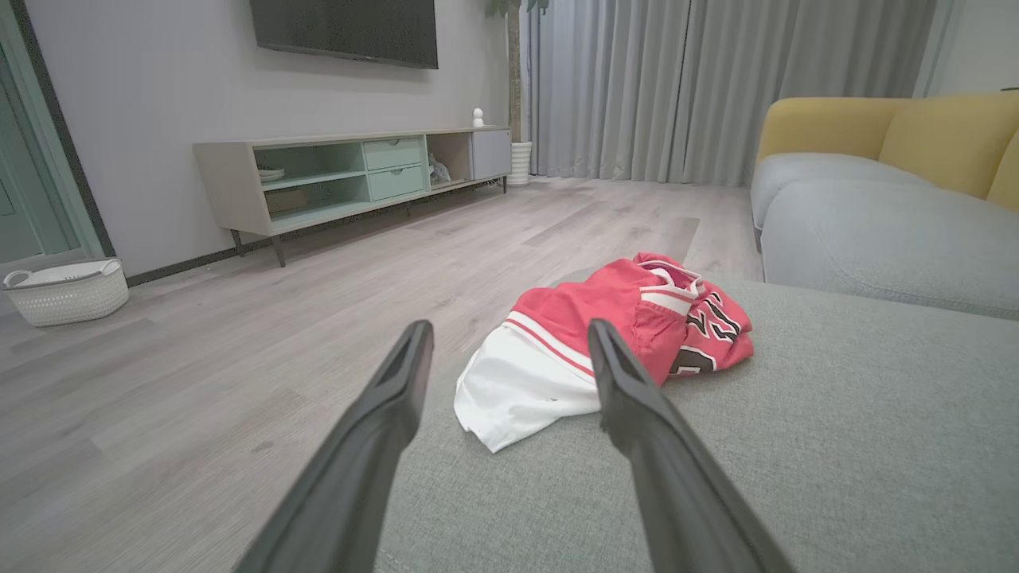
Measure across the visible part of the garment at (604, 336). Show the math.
Actual size ≈ 24.1 cm
Edges: (456, 391), (724, 293)
Size in pixels = √((724 - 456)² + (391 - 293)²) = 285 px
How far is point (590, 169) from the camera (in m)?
3.81
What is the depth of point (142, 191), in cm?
146.6
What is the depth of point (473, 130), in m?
2.58
